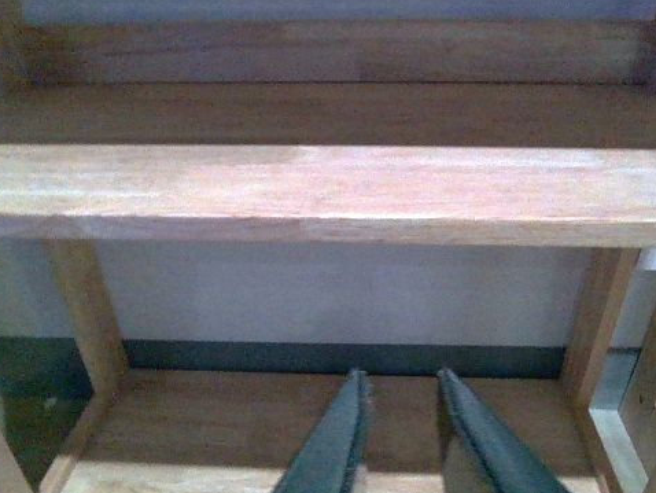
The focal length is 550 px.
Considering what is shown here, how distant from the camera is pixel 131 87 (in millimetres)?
563

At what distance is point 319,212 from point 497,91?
292mm

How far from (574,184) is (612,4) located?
0.31 m

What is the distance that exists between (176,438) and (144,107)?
419mm

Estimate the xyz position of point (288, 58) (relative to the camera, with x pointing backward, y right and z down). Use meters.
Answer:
(-0.551, -0.038, -0.186)

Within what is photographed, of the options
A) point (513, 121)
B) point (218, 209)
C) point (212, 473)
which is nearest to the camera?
point (218, 209)

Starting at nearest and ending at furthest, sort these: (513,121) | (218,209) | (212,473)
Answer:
(218,209) < (513,121) < (212,473)

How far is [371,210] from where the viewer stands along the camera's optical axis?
31.0cm

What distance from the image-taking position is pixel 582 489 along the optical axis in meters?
0.60

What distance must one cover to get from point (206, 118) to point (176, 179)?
5.10 inches

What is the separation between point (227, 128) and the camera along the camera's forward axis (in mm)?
449

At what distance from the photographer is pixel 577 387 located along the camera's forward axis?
694 millimetres

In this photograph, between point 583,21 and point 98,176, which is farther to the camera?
point 583,21

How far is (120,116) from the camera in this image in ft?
1.59

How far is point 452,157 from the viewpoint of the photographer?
378 mm

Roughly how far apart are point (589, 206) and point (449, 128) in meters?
0.15

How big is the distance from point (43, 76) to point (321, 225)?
1.406 ft

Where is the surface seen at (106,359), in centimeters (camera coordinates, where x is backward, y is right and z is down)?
(-75.7, -30.4, 15.5)

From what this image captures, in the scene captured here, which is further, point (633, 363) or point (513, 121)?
point (633, 363)

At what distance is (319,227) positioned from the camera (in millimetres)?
309

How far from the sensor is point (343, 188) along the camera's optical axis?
338 millimetres

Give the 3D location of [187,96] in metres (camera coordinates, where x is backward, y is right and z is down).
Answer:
(-0.530, -0.133, -0.142)

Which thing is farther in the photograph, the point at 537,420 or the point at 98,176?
the point at 537,420
